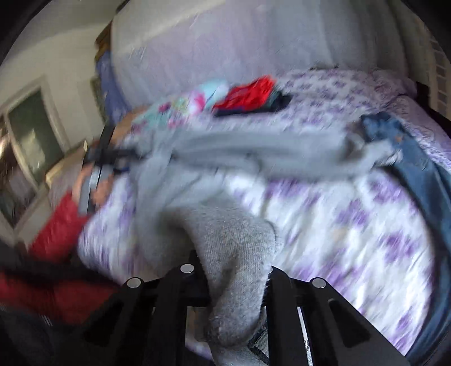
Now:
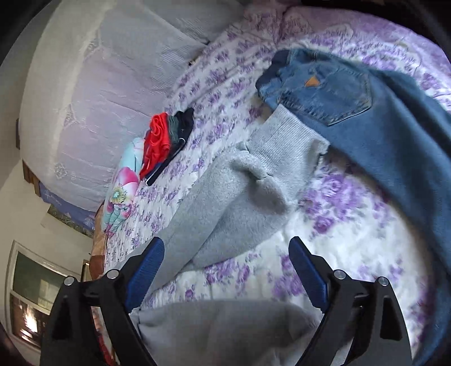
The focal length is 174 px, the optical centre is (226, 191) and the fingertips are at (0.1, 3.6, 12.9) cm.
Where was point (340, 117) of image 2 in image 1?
[406, 162]
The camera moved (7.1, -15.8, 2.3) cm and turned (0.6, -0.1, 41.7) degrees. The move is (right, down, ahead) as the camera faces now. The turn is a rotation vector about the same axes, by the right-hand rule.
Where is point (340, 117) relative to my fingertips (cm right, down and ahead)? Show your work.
Same point in image 1: (406, 162)
Lens distortion: too large to triangulate
Depth by eye ≈ 14.6 cm
Right of the camera ≈ 12.5 cm
Down from the camera ≈ -8.1 cm
From the fingertips = (right, down, depth) − fingertips = (12.5, -8.1, 14.6) − (0.1, 3.6, 12.9) = (12.4, -11.7, 1.7) cm
Between the fingers? no
